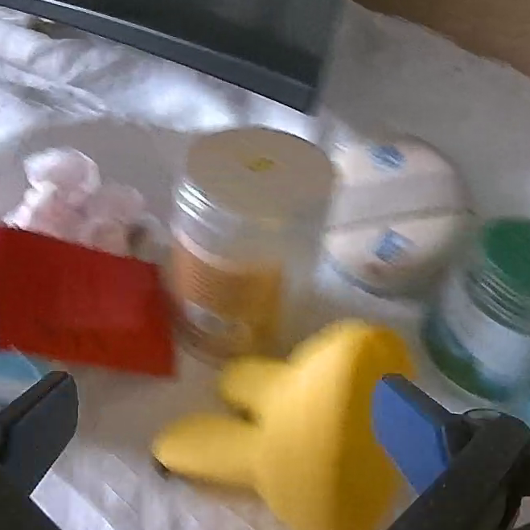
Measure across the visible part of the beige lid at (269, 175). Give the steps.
Physical size ≈ 6.6 cm
Edges: (187, 157), (331, 189)
Size in the image = √((331 − 187)² + (189 − 157)²) = 148 px
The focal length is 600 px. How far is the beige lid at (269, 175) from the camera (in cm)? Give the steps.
Depth = focal length × physical size / size in the image = 600 × 6.6 / 148 = 26.8 cm
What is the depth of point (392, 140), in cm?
36.0
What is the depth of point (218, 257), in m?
0.262
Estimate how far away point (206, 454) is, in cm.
22.7
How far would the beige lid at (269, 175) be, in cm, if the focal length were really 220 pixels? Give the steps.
Depth = focal length × physical size / size in the image = 220 × 6.6 / 148 = 9.8 cm
